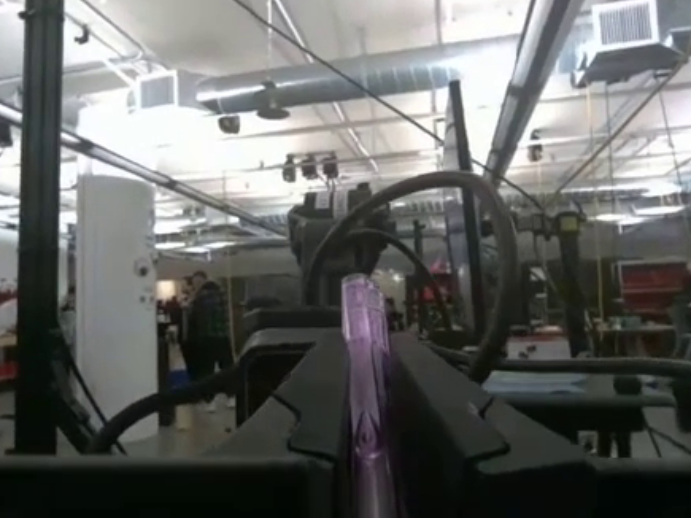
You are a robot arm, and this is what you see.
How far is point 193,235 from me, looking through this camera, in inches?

195.0 inches from the camera.

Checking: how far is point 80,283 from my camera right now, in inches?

157.1 inches or so.

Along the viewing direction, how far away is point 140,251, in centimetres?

About 436.5 centimetres.

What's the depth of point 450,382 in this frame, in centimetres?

About 8.2 centimetres from the camera.

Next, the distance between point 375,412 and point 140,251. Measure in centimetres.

About 463.0 centimetres, straight-line.

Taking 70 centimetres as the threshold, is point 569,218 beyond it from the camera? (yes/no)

Yes.

